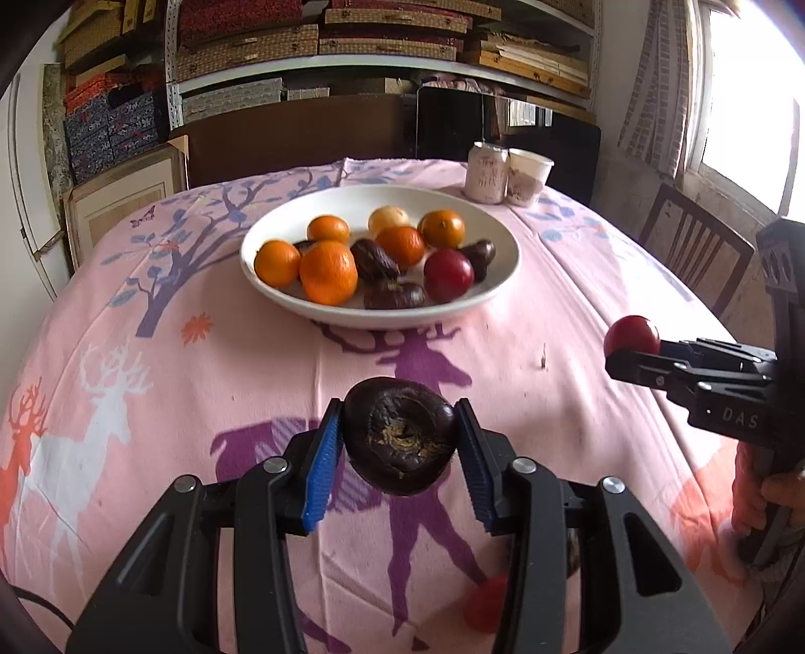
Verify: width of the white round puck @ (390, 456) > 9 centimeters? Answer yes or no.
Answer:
no white round puck visible
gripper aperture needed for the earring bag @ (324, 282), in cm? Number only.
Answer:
no earring bag in this image
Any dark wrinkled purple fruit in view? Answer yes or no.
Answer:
yes
